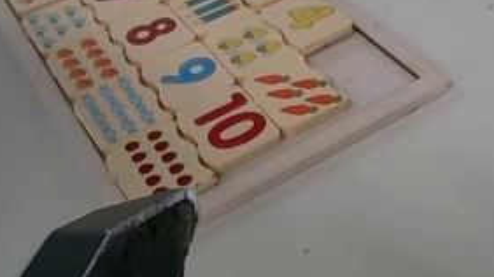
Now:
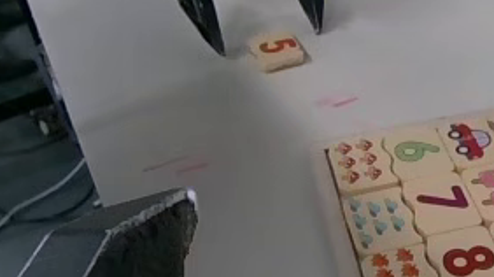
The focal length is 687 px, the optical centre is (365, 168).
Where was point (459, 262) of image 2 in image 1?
[142, 34]
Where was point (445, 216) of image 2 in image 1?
[125, 5]
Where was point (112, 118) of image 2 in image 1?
out of view
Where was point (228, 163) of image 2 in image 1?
out of view
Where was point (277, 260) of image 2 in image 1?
out of view
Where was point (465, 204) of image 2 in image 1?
out of view
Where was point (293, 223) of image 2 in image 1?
out of view
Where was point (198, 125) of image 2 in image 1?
out of view
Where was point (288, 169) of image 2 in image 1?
out of view
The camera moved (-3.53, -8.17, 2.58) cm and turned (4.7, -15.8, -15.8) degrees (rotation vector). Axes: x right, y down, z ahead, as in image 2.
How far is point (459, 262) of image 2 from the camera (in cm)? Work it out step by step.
Same point in image 1: (142, 34)
Lens distortion: small
Without the rotation = (142, 34) rotated by (-4.7, 15.8, 15.8) degrees = (373, 69)
Parallax in y = 69 - 262 = -193 px
Pixels from centre = 69 - 168 = -99 px
Depth = (focal length · move down - pixels from centre · move ahead) / parallax = (687 · (-8.17) - (-99) · 2.58) / (-193) = (-5612.79 - (-255.42)) / (-193) = -5357.37 / (-193) = 27.8 cm
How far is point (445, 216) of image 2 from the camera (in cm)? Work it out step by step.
Same point in image 1: (125, 5)
Lens distortion: small
Without the rotation = (125, 5) rotated by (-4.7, 15.8, 15.8) degrees = (365, 39)
Parallax in y = 39 - 216 = -177 px
Pixels from centre = 39 - 168 = -129 px
Depth = (focal length · move down - pixels from centre · move ahead) / parallax = (687 · (-8.17) - (-129) · 2.58) / (-177) = (-5612.79 - (-332.82)) / (-177) = -5279.97 / (-177) = 29.8 cm
